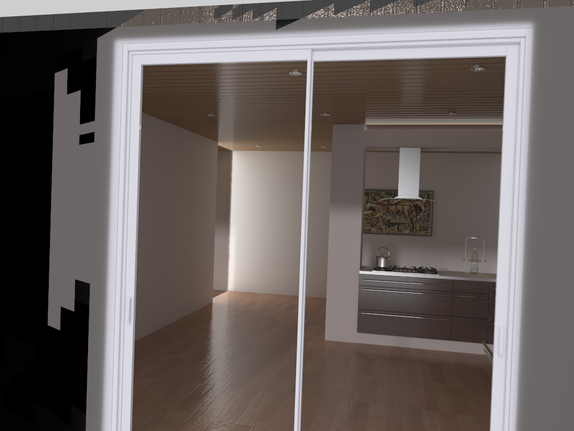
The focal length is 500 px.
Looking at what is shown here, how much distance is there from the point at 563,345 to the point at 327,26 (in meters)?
2.07

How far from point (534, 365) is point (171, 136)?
5.29 meters

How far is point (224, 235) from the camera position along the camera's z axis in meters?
9.61

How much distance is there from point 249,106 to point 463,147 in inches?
101

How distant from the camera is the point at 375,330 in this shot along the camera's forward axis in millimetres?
6033

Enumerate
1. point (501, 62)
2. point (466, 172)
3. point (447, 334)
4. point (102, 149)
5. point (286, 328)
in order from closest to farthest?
point (102, 149) < point (501, 62) < point (447, 334) < point (286, 328) < point (466, 172)

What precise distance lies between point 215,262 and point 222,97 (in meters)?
5.24

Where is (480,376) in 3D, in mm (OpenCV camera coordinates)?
(1959, 1635, 5043)

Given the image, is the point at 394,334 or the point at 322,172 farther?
the point at 322,172

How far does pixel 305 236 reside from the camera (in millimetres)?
2839

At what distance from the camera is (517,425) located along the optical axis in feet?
8.38

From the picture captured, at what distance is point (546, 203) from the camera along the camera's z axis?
252cm

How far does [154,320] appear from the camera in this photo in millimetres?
6353

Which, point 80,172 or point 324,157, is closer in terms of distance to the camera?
point 80,172

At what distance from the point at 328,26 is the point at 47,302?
7.84ft

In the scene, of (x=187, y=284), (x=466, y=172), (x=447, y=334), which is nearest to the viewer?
(x=447, y=334)

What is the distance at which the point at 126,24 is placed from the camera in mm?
3007

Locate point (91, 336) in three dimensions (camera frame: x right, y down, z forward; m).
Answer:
(-1.21, 0.75, 3.08)

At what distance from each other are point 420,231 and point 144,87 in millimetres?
5796

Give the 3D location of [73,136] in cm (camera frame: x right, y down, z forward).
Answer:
(-133, -49, 309)

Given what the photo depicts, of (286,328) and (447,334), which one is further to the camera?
(286,328)

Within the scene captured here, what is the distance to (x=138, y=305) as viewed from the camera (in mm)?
5930

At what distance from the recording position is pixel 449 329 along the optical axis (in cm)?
585
